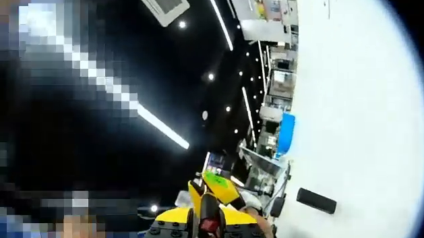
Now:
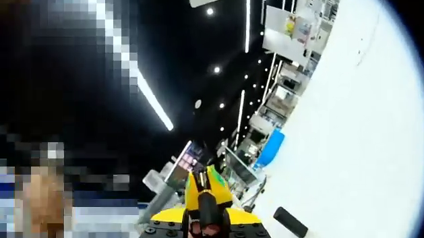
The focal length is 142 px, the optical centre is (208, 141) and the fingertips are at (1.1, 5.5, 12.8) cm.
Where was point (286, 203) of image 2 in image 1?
[312, 183]
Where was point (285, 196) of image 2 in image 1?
[310, 176]
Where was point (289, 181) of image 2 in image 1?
[310, 159]
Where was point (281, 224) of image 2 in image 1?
[305, 205]
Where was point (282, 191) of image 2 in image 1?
[307, 172]
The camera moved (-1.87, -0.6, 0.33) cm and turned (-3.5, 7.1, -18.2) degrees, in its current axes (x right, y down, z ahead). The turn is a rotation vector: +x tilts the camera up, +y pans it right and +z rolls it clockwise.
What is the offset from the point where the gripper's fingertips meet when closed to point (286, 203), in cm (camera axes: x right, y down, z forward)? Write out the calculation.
In image 1: (312, 183)
Lens distortion: too large to triangulate
Depth by eye ≈ 24.0 cm
Right of the camera ≈ 15.9 cm
Down from the camera ≈ 12.9 cm
Offset = (right, down, depth) − fingertips = (15.9, 12.9, 24.0) − (1.1, 5.5, 12.8) = (14.8, 7.4, 11.2) cm
Between the fingers? no
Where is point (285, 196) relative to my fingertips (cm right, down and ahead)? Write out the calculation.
In image 1: (310, 176)
Lens distortion: too large to triangulate
Depth by eye ≈ 27.0 cm
Right of the camera ≈ 17.4 cm
Down from the camera ≈ 12.5 cm
Offset = (right, down, depth) − fingertips = (17.4, 12.5, 27.0) − (1.1, 5.5, 12.8) = (16.3, 7.0, 14.2) cm
Between the fingers? no
